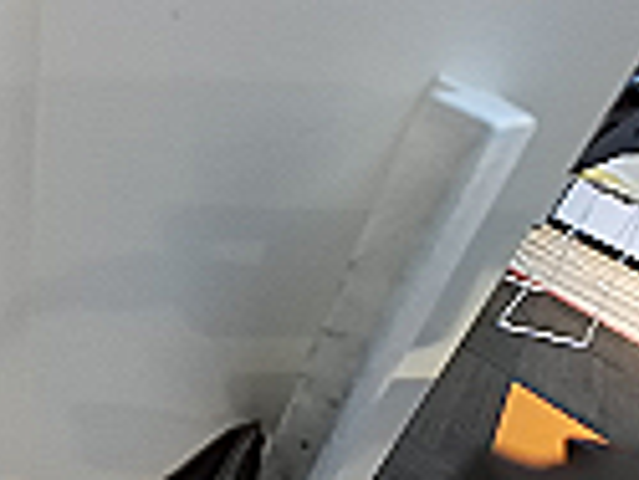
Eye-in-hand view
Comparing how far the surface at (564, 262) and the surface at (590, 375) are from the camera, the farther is the surface at (564, 262).
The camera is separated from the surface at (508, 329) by 221 cm.
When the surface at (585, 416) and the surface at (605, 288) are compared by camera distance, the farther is the surface at (605, 288).
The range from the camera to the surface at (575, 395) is 192 cm.
